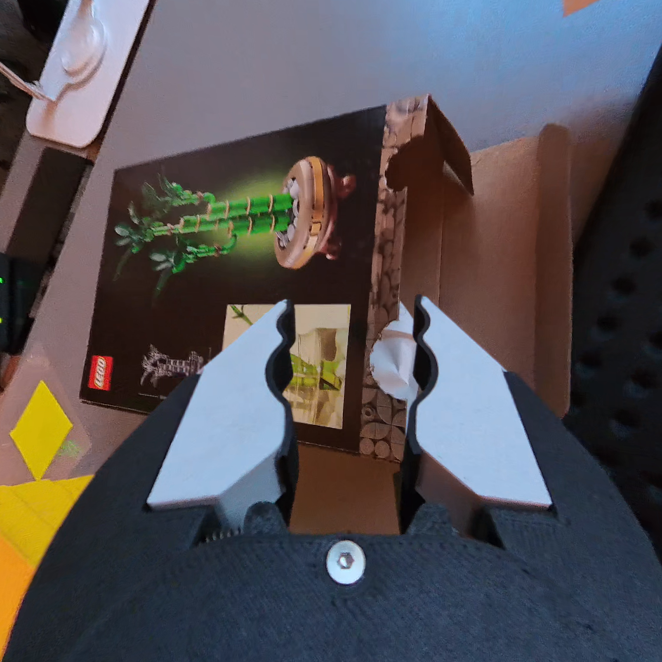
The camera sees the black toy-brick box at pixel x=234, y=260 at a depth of 20.3cm.
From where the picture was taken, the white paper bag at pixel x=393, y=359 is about 14.8cm away.
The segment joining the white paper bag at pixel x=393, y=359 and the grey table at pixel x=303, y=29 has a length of 32.7cm.
